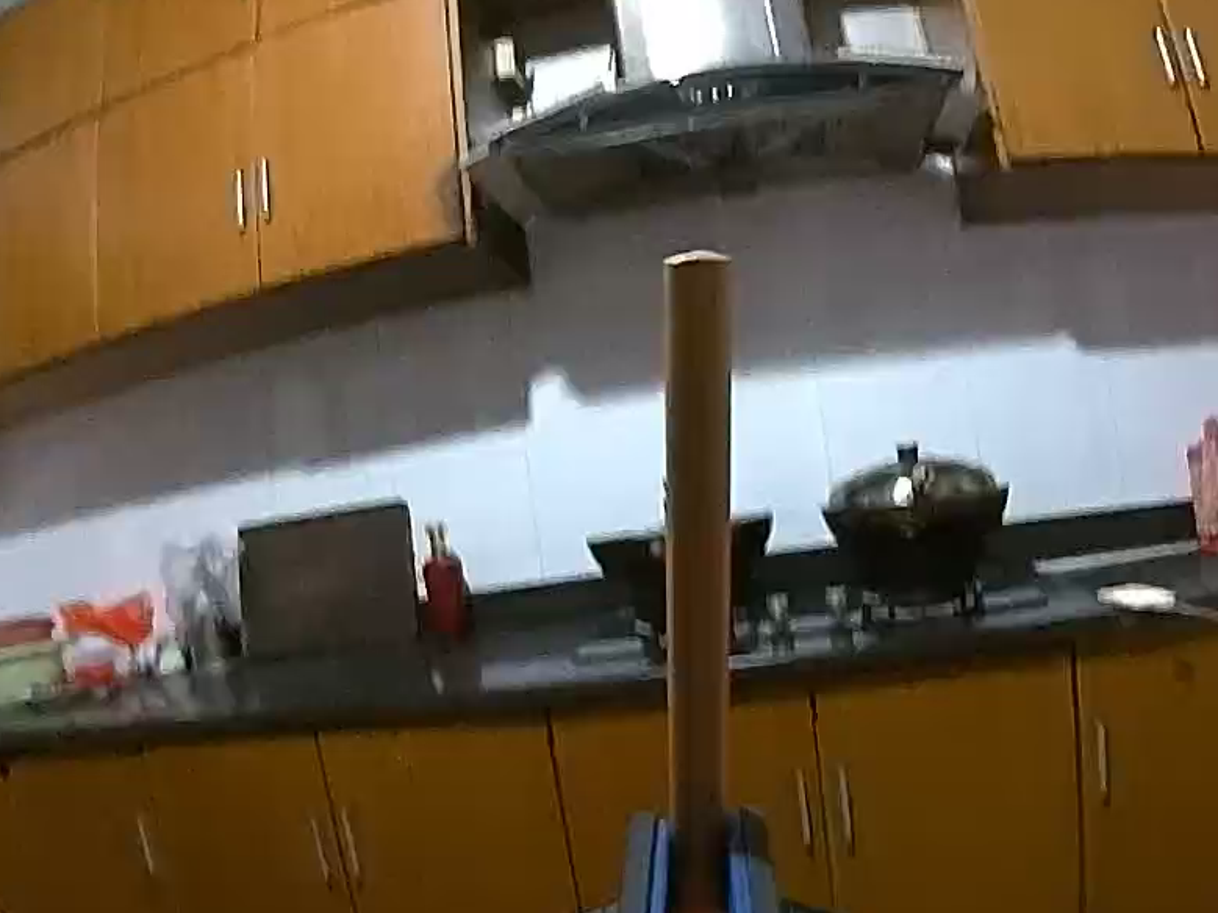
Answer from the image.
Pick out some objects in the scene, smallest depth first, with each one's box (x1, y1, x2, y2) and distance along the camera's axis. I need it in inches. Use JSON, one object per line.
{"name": "gas stove", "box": [572, 577, 1049, 672], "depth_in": 58.6}
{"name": "red bottle", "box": [421, 522, 471, 639], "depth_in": 74.9}
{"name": "red plastic bag", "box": [56, 593, 155, 652], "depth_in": 77.7}

